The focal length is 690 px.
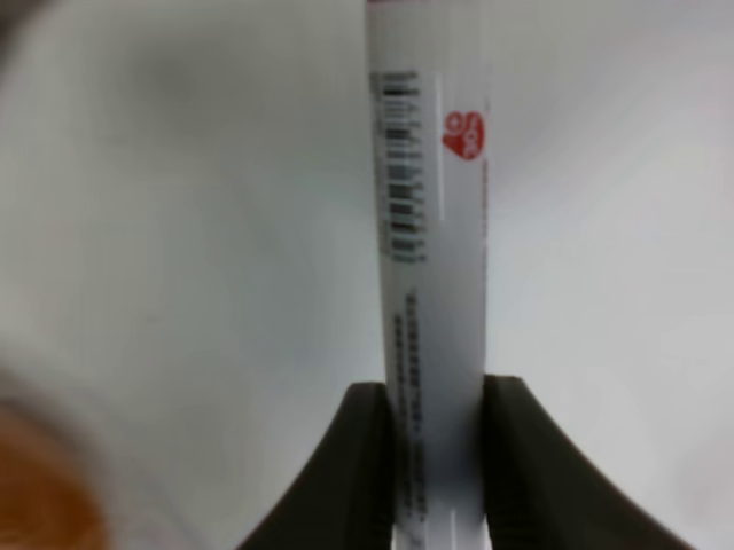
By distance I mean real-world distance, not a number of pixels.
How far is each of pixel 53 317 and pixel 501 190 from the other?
0.114 meters

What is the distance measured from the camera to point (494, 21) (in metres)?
0.161

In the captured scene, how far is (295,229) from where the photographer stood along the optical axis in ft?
0.561

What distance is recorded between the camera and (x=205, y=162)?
165mm

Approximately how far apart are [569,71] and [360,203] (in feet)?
0.190

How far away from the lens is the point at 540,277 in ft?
0.580

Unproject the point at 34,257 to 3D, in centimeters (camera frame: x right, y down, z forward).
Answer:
(-7.9, -0.5, 16.7)

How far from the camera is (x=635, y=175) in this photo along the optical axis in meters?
0.172

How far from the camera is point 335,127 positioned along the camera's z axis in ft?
0.543

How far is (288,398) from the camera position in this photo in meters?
0.179

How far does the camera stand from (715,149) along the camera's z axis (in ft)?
0.554

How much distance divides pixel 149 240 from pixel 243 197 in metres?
0.025

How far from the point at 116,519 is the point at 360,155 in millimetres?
112

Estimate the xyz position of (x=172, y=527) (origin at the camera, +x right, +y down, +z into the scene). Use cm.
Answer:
(-5.0, 6.5, 18.2)

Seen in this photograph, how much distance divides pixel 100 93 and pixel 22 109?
0.019 m

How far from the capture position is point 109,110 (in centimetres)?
16.1

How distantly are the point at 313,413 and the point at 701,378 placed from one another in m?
0.101

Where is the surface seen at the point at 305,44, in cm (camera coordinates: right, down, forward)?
(-1.4, -5.4, 15.9)
